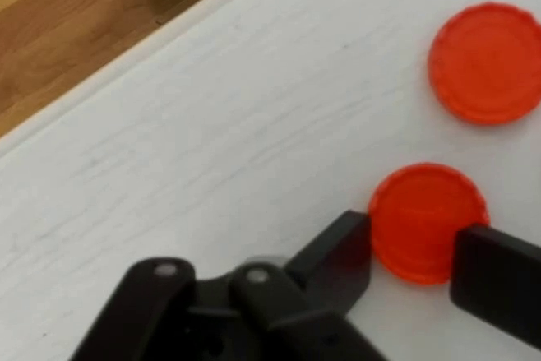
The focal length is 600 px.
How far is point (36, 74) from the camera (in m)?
0.806
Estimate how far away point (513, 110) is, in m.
0.154
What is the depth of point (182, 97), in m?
0.162
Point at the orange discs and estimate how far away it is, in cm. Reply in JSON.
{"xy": [491, 64], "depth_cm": 15.5}
